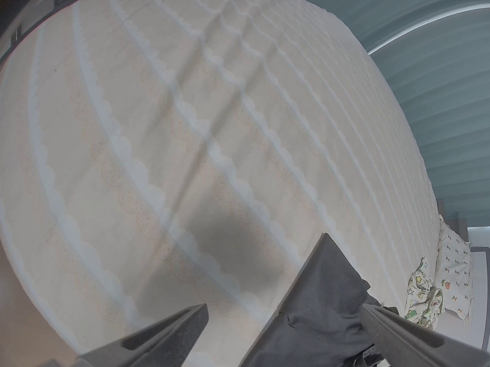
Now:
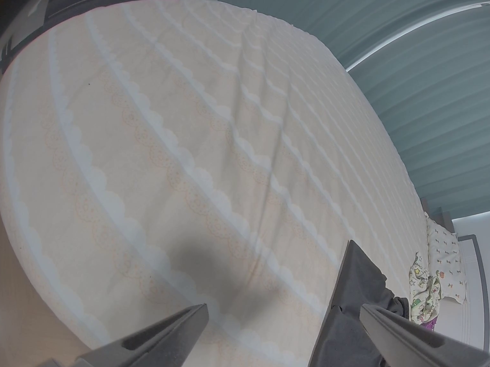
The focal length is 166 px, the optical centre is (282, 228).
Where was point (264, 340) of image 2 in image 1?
hidden
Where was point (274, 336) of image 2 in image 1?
hidden
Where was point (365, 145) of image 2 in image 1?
[374, 126]
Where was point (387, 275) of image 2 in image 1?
[374, 282]
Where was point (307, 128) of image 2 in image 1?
[287, 94]
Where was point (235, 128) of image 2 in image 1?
[178, 91]
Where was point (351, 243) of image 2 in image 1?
[324, 237]
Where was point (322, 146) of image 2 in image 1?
[305, 115]
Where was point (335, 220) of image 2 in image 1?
[304, 205]
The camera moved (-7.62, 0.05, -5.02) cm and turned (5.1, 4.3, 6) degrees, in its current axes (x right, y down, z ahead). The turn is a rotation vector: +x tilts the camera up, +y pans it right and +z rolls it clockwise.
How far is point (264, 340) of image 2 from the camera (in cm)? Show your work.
In image 1: hidden, so can't triangulate
Depth by eye ≈ 14.8 cm
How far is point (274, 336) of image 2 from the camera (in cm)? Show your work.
In image 1: hidden, so can't triangulate
Depth by eye ≈ 15.6 cm
